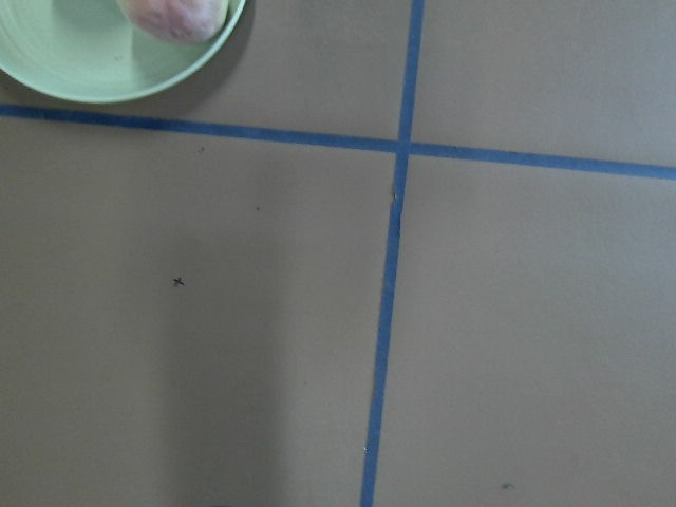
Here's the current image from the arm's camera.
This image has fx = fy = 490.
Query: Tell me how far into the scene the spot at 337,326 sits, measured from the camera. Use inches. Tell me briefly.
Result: Looks like 15.2 in.
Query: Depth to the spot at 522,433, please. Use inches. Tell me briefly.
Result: Looks like 15.2 in.
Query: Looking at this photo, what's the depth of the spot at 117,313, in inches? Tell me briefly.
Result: That's 15.1 in.
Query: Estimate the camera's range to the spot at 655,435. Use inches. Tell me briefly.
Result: Estimated at 15.2 in.
